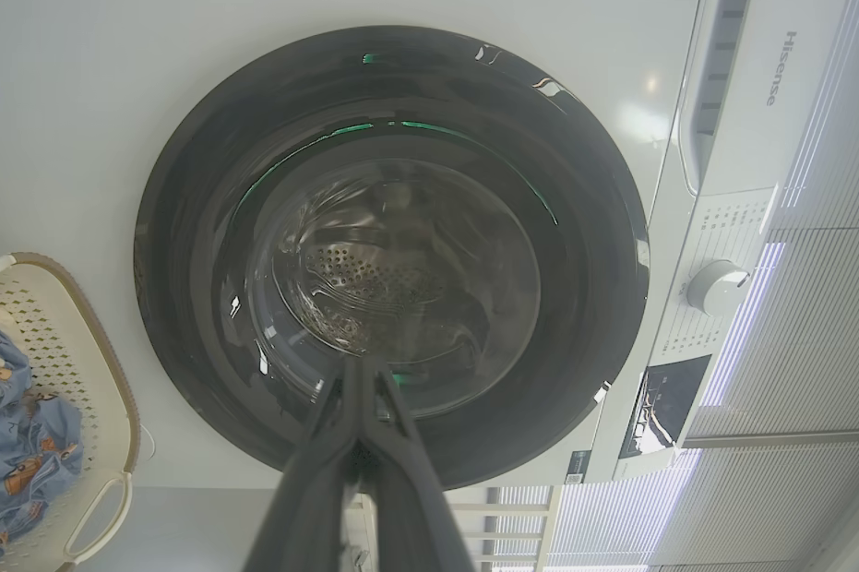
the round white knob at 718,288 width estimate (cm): 5.2
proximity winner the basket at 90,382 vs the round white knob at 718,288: round white knob
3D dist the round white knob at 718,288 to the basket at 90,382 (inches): 26.9
